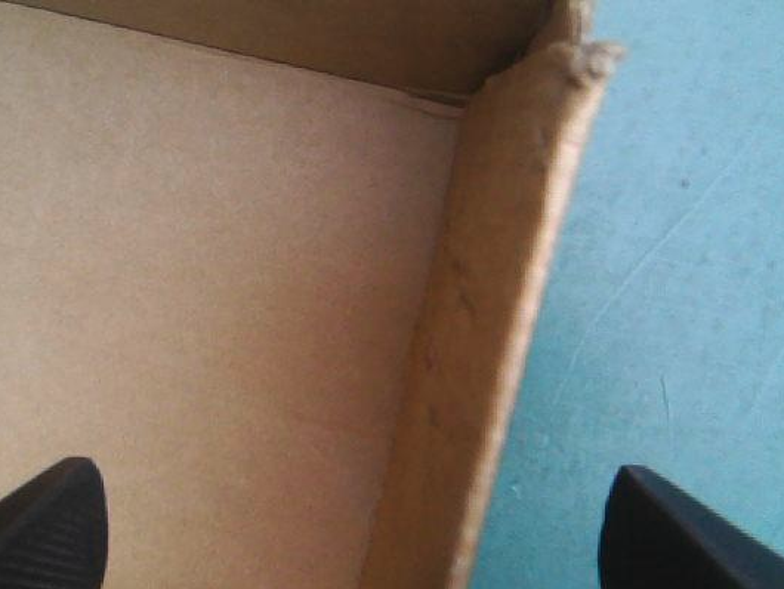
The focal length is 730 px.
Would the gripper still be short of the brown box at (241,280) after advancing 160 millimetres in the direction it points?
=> no
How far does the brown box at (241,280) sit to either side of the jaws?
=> left by 3.1 centimetres
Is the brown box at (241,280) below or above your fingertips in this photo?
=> above
